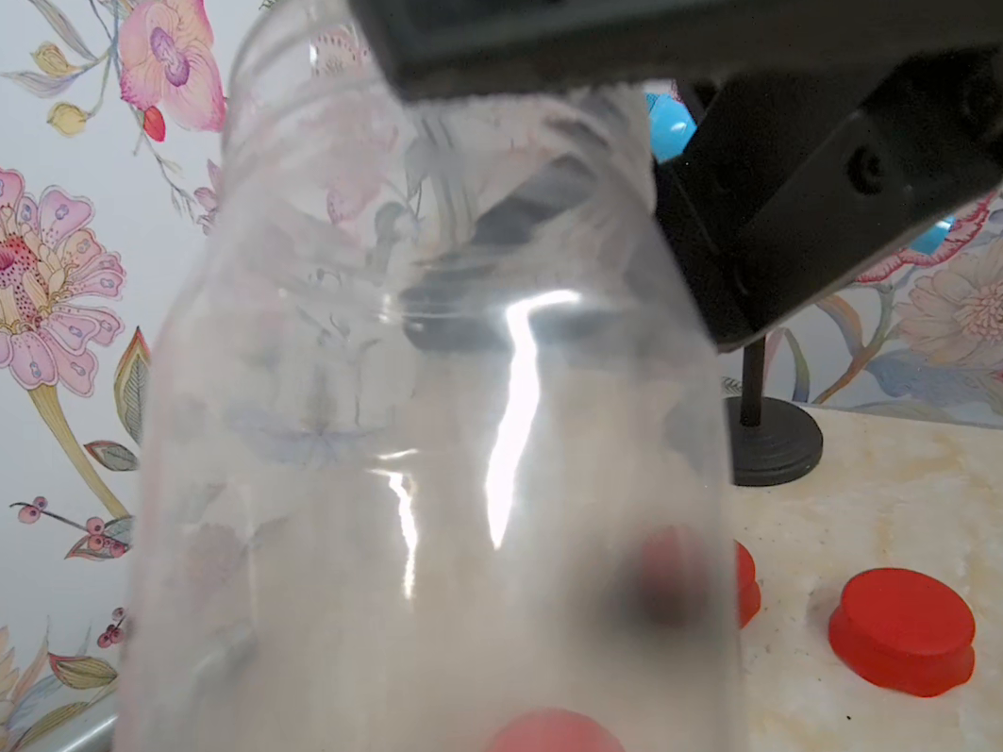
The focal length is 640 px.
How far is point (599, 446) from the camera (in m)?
0.073
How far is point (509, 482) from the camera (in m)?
0.067
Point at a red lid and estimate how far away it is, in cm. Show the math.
Position in the image: (902, 625)
Opposite edges: (891, 688), (919, 573)
Apparent span = sqrt((919 - 891)^2 + (688 - 573)^2) = 118 px
Physical span: about 7.0 cm
Depth = focal length * physical span / apparent span = 640 * 7.0 / 118 = 38.0 cm
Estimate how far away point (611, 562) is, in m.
0.065
